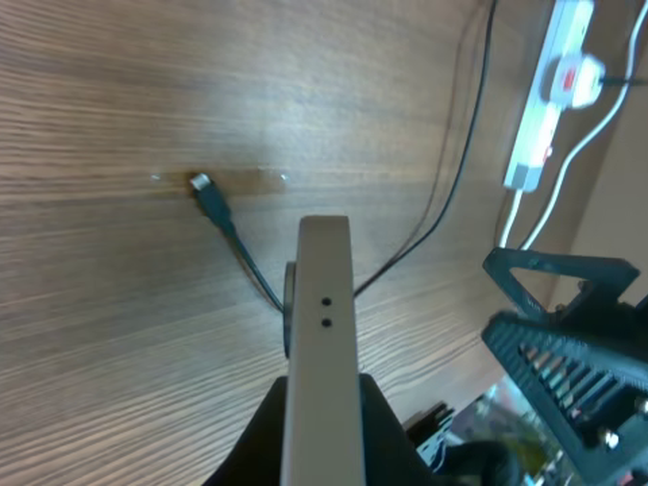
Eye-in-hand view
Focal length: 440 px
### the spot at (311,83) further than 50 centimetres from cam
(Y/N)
N

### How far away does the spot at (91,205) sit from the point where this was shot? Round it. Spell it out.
Twenty centimetres

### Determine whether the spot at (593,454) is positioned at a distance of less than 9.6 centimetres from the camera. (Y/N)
N

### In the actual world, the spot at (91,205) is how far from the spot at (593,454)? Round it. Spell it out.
Twenty-four centimetres

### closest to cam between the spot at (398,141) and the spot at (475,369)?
The spot at (398,141)

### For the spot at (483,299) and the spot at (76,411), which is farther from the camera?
The spot at (483,299)

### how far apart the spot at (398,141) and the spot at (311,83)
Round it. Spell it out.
Eleven centimetres

